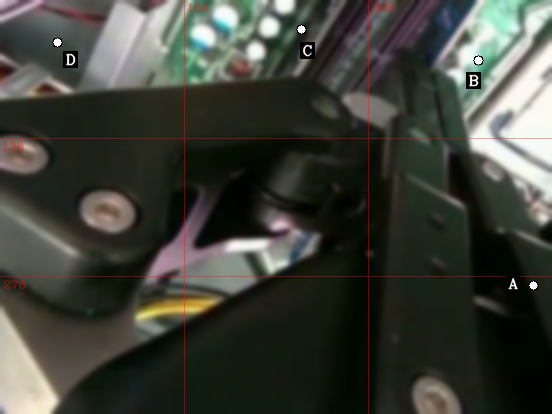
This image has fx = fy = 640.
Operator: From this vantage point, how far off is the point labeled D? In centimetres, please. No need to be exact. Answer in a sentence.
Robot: It's roughly 23 centimeters from the lens.
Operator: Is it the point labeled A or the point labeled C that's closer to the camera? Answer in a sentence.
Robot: The point labeled A is the nearer one.
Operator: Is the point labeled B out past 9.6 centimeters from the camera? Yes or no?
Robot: yes
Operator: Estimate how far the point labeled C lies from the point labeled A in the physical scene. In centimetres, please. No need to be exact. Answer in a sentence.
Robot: I get 12 centimeters.
